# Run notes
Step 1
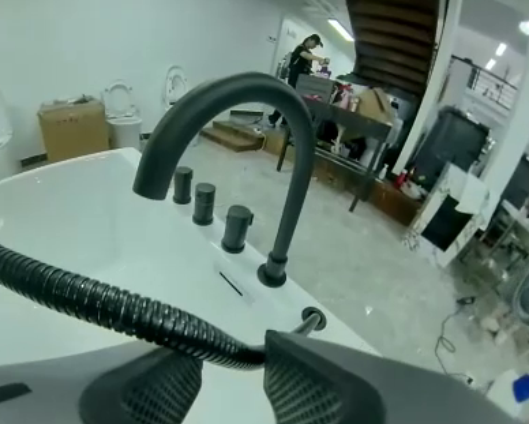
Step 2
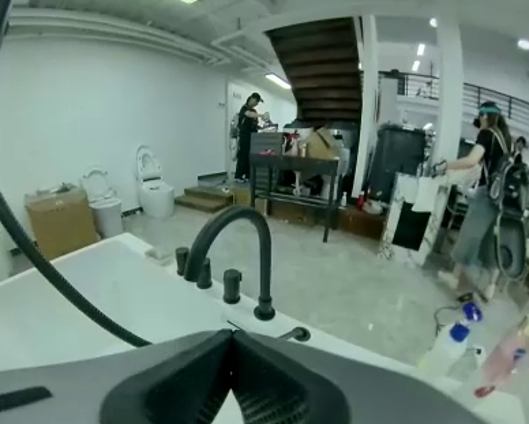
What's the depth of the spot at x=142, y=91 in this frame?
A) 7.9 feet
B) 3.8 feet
A
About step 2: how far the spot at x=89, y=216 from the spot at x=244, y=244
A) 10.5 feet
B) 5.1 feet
B
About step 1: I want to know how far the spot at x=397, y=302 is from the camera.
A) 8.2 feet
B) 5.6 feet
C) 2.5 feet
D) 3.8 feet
D
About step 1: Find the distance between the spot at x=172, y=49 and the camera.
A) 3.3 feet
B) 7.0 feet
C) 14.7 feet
B
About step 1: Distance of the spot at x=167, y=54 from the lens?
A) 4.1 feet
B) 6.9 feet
B
